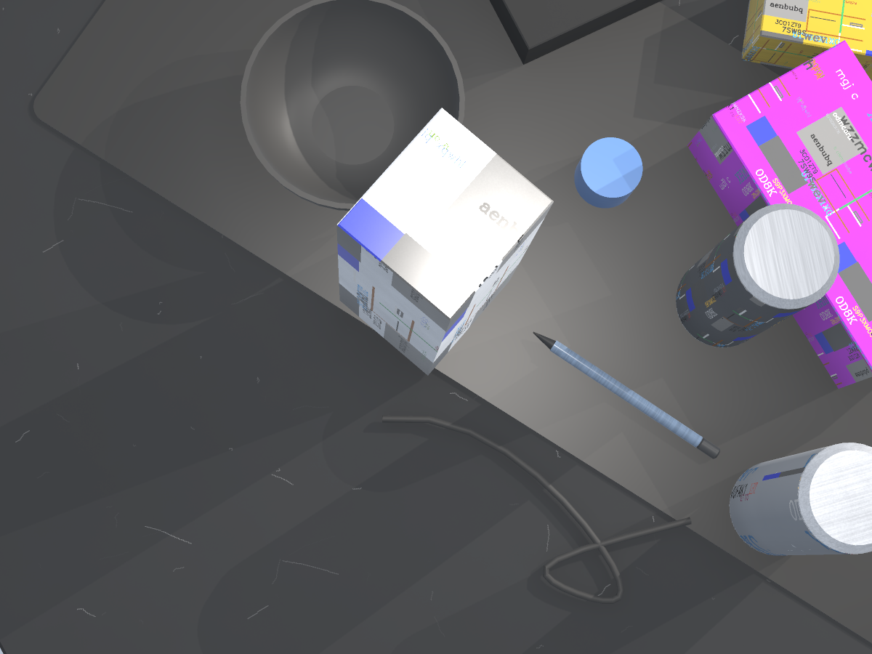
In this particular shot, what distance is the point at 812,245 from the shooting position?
2.284 ft

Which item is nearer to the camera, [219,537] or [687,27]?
[219,537]

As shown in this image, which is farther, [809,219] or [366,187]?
[366,187]

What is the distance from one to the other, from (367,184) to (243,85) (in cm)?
9.1

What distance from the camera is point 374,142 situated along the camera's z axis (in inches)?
32.54

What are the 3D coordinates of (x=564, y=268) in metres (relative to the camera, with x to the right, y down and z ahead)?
(0.075, -0.034, 0.825)

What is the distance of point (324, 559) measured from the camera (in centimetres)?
79.1

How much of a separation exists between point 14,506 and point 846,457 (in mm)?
443

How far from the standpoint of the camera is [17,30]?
0.83 m

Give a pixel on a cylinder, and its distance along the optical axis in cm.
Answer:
[608,172], 81.1 cm

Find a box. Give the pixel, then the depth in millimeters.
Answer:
(436, 240), 633 millimeters

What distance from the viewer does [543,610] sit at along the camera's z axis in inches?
31.25

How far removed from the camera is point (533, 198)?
2.094 ft

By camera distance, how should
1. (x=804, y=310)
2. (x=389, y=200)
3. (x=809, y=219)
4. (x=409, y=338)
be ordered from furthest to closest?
(x=804, y=310)
(x=409, y=338)
(x=809, y=219)
(x=389, y=200)

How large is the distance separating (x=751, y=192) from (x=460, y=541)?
253 mm

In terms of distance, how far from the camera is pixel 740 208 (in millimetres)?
815

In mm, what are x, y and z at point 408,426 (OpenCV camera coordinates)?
(-16, 56, 806)

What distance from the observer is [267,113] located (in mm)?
808

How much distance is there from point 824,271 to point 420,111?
257 mm
